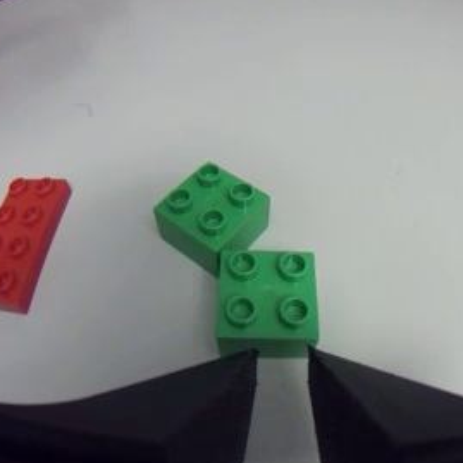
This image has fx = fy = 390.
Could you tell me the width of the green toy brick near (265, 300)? Close to 30 millimetres.
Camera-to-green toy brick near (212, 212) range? 135 millimetres from the camera.
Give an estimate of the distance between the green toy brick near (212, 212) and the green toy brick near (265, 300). roughly 37 millimetres
